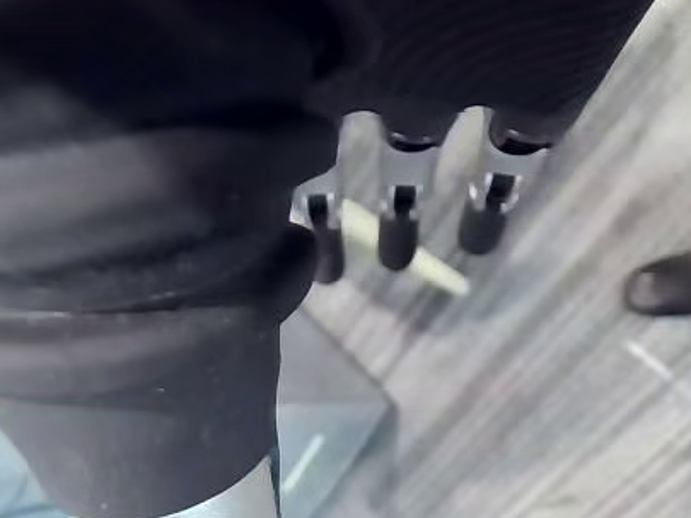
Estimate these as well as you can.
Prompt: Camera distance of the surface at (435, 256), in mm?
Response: Close to 744 millimetres.

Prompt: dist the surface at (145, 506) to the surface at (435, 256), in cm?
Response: I'd say 70.0 centimetres.

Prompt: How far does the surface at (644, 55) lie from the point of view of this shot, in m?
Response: Somewhere near 0.619 metres.

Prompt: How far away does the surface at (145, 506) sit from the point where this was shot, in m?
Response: That's 0.062 metres.

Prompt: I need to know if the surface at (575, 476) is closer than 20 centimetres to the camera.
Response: No

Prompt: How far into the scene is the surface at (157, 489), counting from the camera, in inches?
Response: Looks like 2.4 inches.

